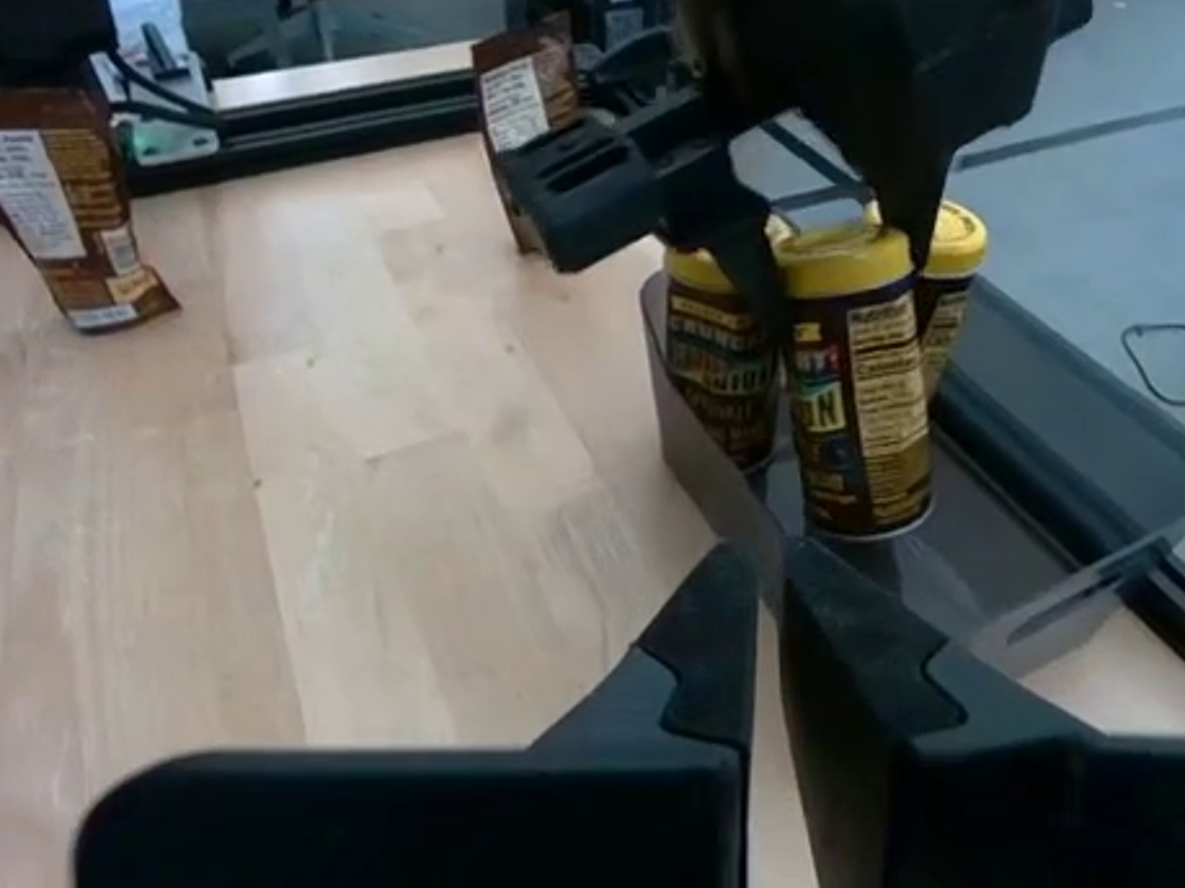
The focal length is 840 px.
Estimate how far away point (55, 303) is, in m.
0.434
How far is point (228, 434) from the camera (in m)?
0.393
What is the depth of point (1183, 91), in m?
2.751
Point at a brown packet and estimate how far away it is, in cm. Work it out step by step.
Location: (32, 138)
Endpoints: (8, 231), (120, 153)
Apparent span = √((120 - 8)² + (231 - 153)²) = 136 px
Actual span ≈ 6.6 cm
Distance from the camera = focal length · actual span / apparent span = 840 · 6.6 / 136 = 40.8 cm
